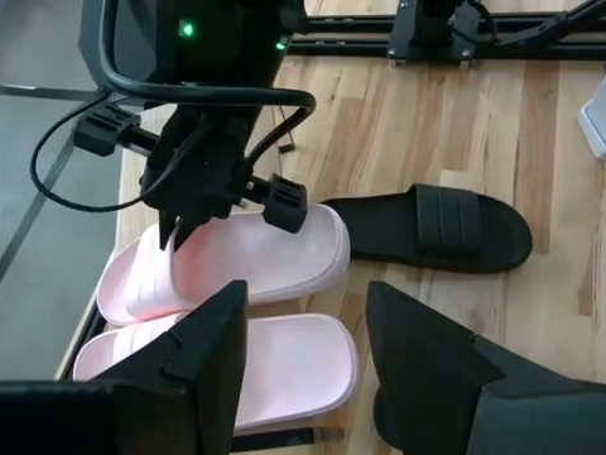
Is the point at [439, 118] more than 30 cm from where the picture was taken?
Yes
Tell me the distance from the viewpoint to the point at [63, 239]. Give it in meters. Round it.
1.81
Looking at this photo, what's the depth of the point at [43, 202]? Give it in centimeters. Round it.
193
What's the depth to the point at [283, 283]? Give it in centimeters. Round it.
35
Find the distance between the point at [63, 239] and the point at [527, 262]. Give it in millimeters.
1889
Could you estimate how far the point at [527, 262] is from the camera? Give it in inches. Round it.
20
